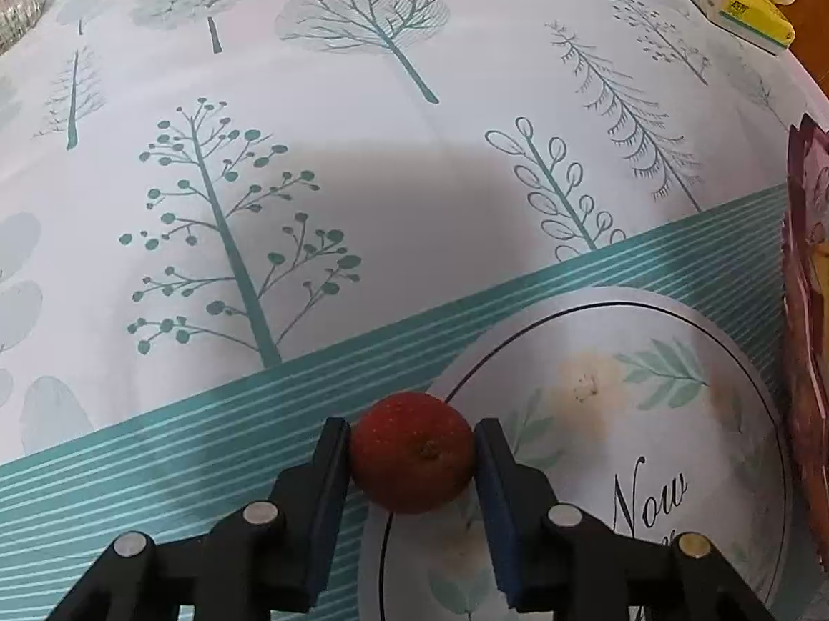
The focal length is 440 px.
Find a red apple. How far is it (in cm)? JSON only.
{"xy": [413, 448], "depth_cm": 10.3}
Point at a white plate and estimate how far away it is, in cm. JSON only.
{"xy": [640, 409], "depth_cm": 14.5}
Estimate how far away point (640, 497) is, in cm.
13.4
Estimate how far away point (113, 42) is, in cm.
17.4
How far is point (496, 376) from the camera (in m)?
0.14
